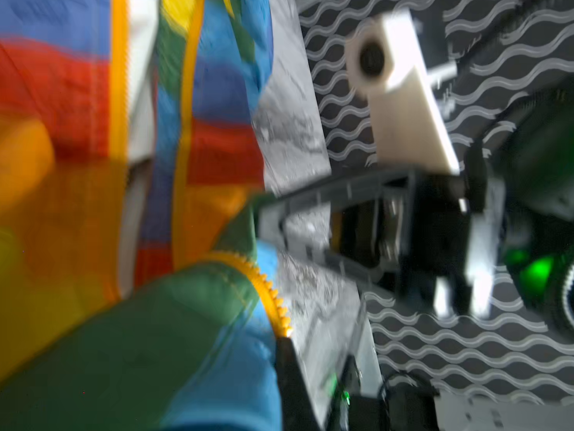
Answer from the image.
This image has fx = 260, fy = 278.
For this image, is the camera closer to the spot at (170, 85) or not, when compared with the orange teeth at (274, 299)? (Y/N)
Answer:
N
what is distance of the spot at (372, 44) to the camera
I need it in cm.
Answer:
~13.6cm
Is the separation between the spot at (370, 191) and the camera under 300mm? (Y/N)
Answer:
Y
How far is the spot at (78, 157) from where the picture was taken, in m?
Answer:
~0.123m
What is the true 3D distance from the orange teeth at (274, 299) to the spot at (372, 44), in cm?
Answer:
~13.2cm
